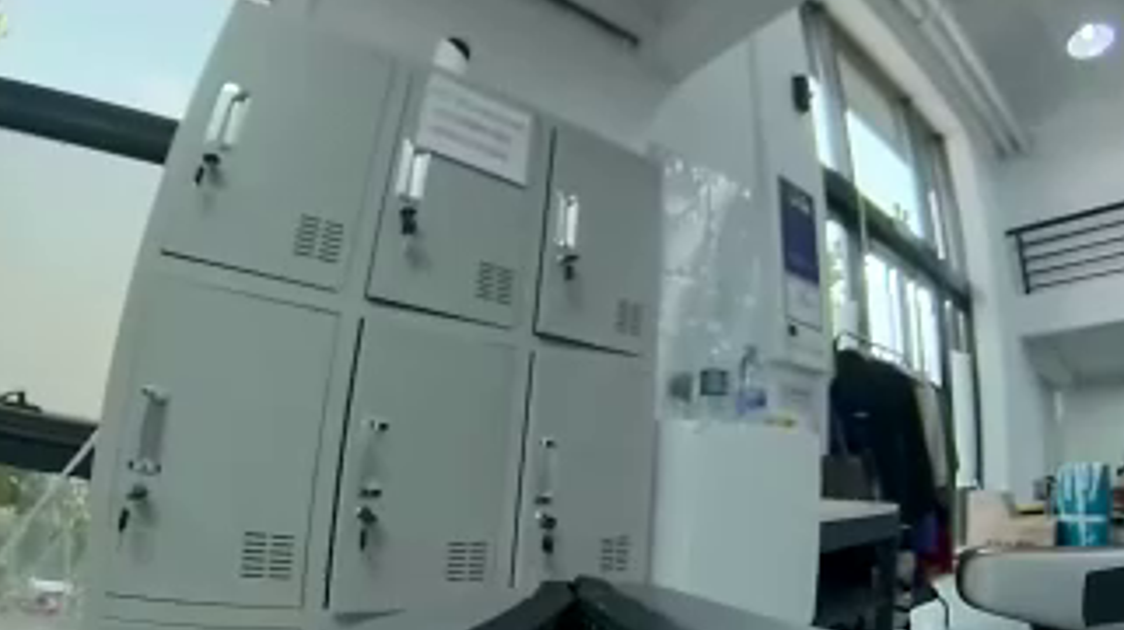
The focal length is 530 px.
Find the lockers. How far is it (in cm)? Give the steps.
Pixel: (383, 376)
Edge pixels: (418, 580), (445, 323)
Size in the image = sqrt((445 - 418)^2 + (580 - 323)^2) = 258 px
Physical size: about 39.4 cm
Depth = focal length * physical size / size in the image = 530 * 39.4 / 258 = 80.9 cm
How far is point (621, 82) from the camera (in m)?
1.763
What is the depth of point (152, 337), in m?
0.595
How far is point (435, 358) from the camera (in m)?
0.798
